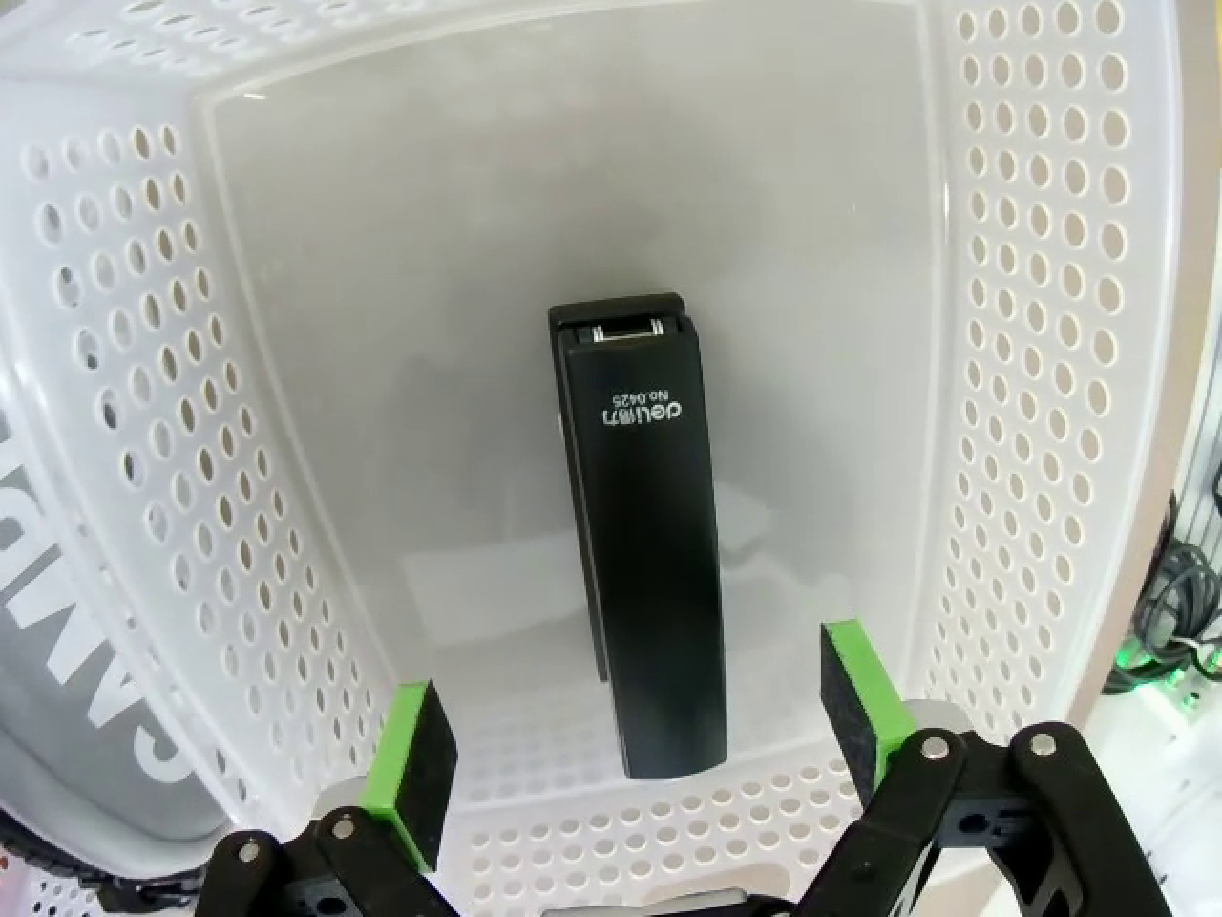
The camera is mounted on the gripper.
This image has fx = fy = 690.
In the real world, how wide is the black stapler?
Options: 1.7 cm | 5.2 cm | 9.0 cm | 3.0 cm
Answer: 3.0 cm
